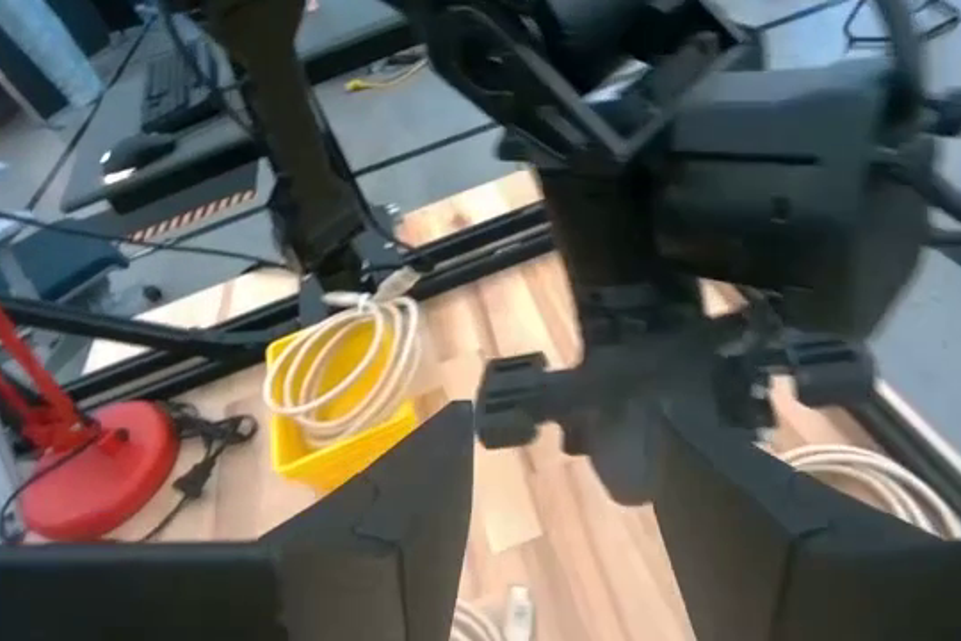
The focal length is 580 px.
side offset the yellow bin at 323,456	left 15.7 cm
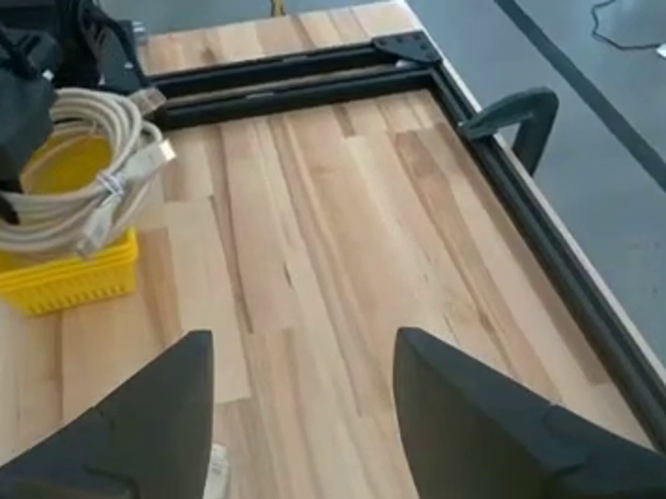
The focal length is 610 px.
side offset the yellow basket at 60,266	left 14.8 cm
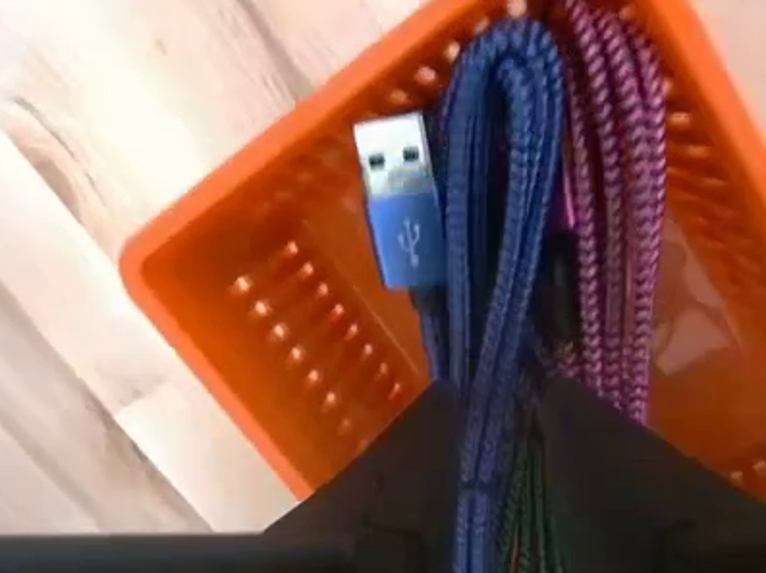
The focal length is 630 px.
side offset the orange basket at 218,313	left 6.0 cm
